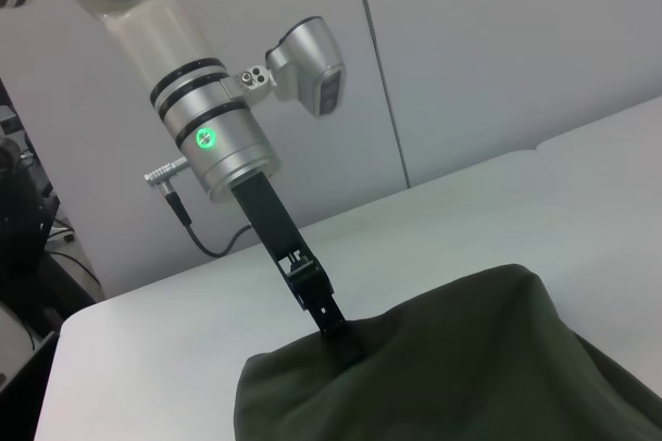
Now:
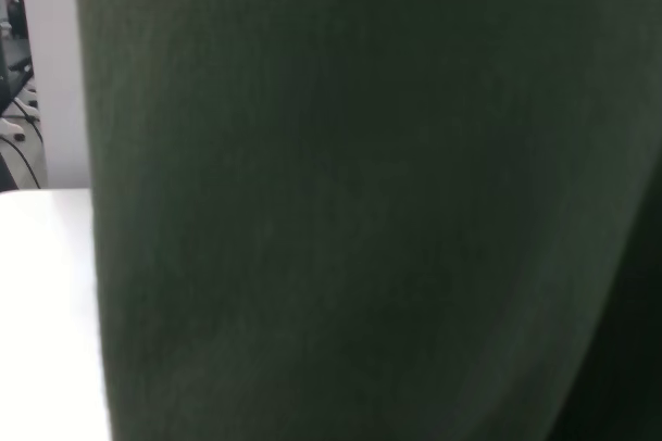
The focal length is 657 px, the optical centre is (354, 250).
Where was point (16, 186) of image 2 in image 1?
[80, 288]
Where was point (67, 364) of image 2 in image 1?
[157, 427]
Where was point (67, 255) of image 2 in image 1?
[135, 347]
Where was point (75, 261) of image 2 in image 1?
[141, 350]
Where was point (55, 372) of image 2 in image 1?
[151, 434]
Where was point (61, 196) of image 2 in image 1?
[117, 300]
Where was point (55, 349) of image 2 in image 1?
[146, 419]
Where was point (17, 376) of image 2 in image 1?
out of view
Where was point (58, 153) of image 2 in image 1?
[104, 267]
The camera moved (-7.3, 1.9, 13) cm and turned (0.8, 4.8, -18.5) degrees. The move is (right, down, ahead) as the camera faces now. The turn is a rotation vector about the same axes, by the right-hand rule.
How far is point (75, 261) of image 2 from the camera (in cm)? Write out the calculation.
Same point in image 1: (141, 350)
Lens distortion: small
Without the rotation = (141, 350) rotated by (-0.8, -4.8, 18.5) degrees = (56, 278)
Parallax in x = 56 - 75 = -19 px
Pixels from centre = 56 - 354 = -298 px
Depth = (focal length * move right - pixels from centre * move ahead) / parallax = (657 * (-7.3) - (-298) * 13) / (-19) = (-4796.1 - (-3874)) / (-19) = -922.1 / (-19) = 48.5 cm
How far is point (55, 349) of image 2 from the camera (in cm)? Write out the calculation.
Same point in image 1: (146, 419)
Lens distortion: small
Without the rotation = (146, 419) rotated by (-0.8, -4.8, 18.5) degrees = (37, 348)
Parallax in x = 37 - 55 = -18 px
Pixels from centre = 37 - 354 = -317 px
Depth = (focal length * move right - pixels from centre * move ahead) / parallax = (657 * (-7.3) - (-317) * 13) / (-18) = (-4796.1 - (-4121)) / (-18) = -675.1 / (-18) = 37.5 cm
